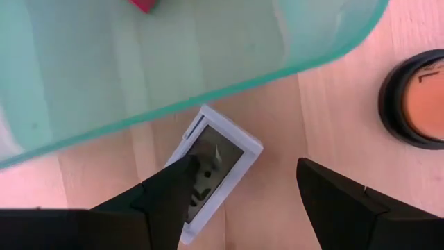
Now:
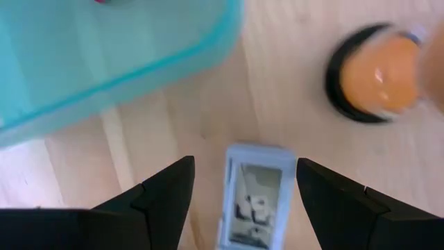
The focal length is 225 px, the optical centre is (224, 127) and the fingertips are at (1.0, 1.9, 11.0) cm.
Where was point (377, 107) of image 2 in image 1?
[438, 128]
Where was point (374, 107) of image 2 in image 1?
[435, 128]
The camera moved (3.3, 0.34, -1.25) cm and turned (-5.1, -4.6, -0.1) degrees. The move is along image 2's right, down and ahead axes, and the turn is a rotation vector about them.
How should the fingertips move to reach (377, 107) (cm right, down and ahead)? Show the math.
In image 1: (438, 128)
Lens distortion: small
With the camera's turn undone = (438, 128) rotated by (5.1, 4.6, 0.1) degrees = (476, 108)
Shift in x = 476 - 377 = 99 px
Pixels from centre = 476 - 224 = 252 px
Depth = (focal length × move right - pixels from centre × move ahead) / shift = (225 × 3.3 - 252 × (-1.25)) / 99 = (742.5 - (-315)) / 99 = 1057.5 / 99 = 10.7 cm
Right of the camera = (x - centre x) × depth / focal length = (377 - 224) × 10.7 / 225 = 7.3 cm
Down from the camera = (y - centre y) × depth / focal length = (107 - 127) × 10.7 / 225 = -1.0 cm
From the fingertips = (right, down, depth) - fingertips = (7.3, -1.0, 10.7) - (1.0, 1.9, 11.0) = (6.3, -2.9, -0.3) cm
Between the fingers? no
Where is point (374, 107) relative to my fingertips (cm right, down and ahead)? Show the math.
In image 1: (435, 128)
Lens distortion: small
With the camera's turn undone = (435, 128) rotated by (5.1, 4.6, 0.1) degrees = (473, 108)
Shift in x = 473 - 374 = 99 px
Pixels from centre = 473 - 224 = 249 px
Depth = (focal length × move right - pixels from centre × move ahead) / shift = (225 × 3.3 - 249 × (-1.25)) / 99 = (742.5 - (-311.25)) / 99 = 1053.75 / 99 = 10.6 cm
Right of the camera = (x - centre x) × depth / focal length = (374 - 224) × 10.6 / 225 = 7.1 cm
Down from the camera = (y - centre y) × depth / focal length = (107 - 127) × 10.6 / 225 = -0.9 cm
From the fingertips = (right, down, depth) - fingertips = (7.1, -0.9, 10.6) - (1.0, 1.9, 11.0) = (6.1, -2.8, -0.4) cm
Between the fingers? no
